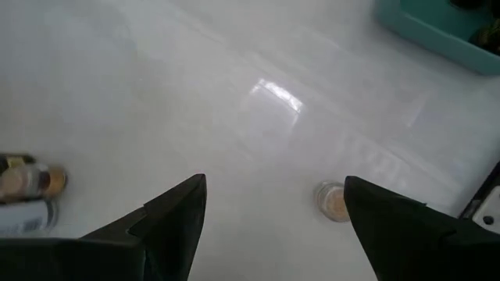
how far left-right is the teal bin at pixel (447, 36) relative to the hand

189 millimetres right.

How far ahead of your fingertips is the teal bin at pixel (447, 36), counting only the way the gripper faces?

~184 millimetres.

